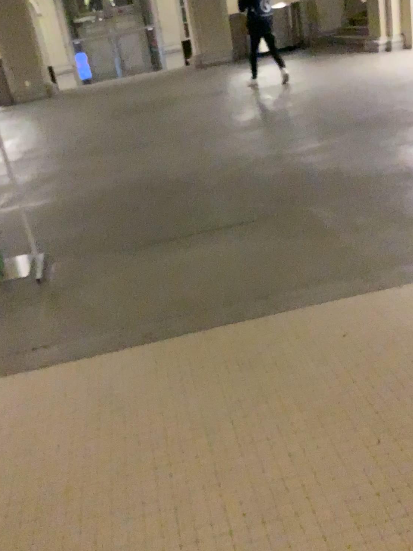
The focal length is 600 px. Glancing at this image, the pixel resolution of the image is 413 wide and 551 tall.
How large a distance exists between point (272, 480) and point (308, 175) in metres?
3.03

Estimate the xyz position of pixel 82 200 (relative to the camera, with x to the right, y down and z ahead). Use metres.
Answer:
(-0.98, -0.59, 4.75)

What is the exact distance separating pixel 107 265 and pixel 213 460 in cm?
187

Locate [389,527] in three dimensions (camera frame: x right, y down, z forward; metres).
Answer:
(0.45, 0.62, 1.46)

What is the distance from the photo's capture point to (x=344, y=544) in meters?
1.44

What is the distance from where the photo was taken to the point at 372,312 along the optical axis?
241 centimetres

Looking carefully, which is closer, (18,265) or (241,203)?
(18,265)

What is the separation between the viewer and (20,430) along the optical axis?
2096 millimetres

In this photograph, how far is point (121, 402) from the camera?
215 centimetres

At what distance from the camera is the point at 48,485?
1.81 metres

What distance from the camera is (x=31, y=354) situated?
2.61 meters

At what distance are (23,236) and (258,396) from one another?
271 cm

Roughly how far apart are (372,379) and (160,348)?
877 millimetres

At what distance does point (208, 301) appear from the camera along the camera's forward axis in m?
2.78

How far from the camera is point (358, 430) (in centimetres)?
179

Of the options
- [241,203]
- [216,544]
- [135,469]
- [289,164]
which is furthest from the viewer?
[289,164]

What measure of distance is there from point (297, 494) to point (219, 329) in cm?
101

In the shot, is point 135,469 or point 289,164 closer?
point 135,469

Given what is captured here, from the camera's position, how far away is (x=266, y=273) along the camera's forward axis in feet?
9.65

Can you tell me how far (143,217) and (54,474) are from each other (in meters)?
2.48

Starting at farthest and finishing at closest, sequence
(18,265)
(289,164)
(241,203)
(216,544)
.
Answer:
(289,164), (241,203), (18,265), (216,544)

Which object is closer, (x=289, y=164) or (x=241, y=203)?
(x=241, y=203)

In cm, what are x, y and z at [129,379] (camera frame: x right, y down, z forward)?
(-29, 40, 228)
